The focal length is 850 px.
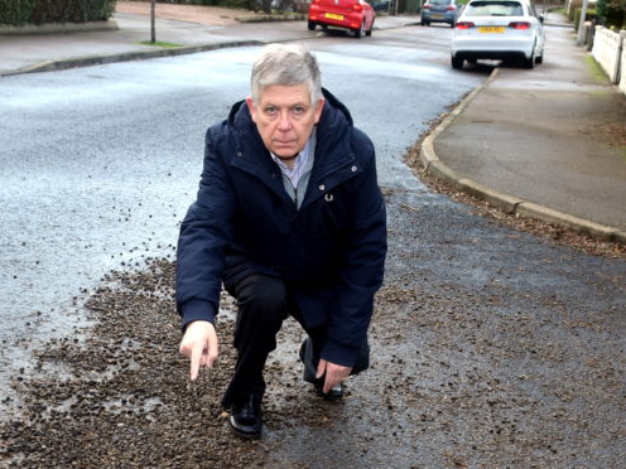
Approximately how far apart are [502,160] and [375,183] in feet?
20.0

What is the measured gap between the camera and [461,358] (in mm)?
4142

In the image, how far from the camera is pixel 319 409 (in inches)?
139

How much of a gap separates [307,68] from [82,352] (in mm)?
1820

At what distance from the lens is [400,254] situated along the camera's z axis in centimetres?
586

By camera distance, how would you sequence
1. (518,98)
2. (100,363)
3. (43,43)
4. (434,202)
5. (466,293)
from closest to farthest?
(100,363) → (466,293) → (434,202) → (518,98) → (43,43)

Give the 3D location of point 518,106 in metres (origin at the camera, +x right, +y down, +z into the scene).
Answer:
(3.28, -2.05, 13.63)

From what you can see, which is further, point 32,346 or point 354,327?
point 32,346

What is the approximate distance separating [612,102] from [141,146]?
30.6ft

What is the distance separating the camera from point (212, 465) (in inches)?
119

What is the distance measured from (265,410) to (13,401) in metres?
1.01

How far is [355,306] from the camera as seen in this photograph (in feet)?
10.2

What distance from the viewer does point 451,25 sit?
49.9 metres

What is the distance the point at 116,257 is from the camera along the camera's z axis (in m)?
5.29

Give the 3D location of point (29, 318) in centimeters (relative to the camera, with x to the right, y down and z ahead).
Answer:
(-143, 42, 427)

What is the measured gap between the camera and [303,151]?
10.1 ft

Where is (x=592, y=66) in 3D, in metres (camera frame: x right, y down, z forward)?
(7.90, -4.76, 24.10)

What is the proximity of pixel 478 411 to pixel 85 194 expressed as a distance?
4138 millimetres

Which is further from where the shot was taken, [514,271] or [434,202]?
[434,202]

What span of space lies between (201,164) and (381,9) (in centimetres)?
5519

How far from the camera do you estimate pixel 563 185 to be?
310 inches

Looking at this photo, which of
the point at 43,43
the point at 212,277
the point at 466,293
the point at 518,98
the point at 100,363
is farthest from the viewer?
the point at 43,43

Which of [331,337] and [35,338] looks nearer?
[331,337]
